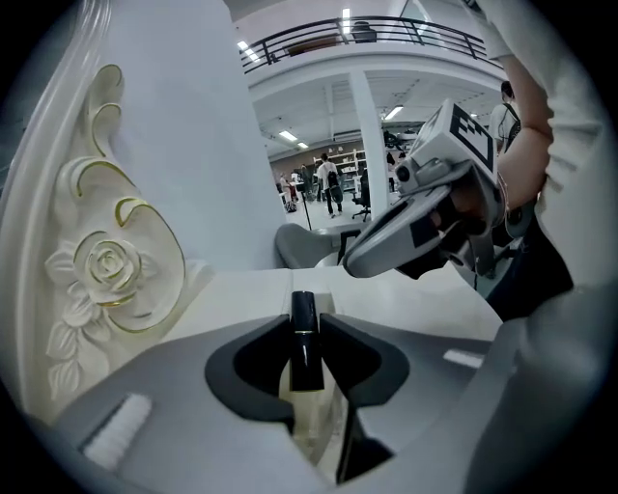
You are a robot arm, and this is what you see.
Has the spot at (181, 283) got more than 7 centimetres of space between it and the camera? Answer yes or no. Yes
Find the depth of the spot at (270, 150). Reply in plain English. The camera's distance to the spot at (270, 150) comes out to 348 centimetres.
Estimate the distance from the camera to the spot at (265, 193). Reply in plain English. In this image, the depth of the spot at (265, 193) is roughly 48 centimetres.
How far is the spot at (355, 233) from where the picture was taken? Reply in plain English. The camera depth at the spot at (355, 233) is 78 centimetres.
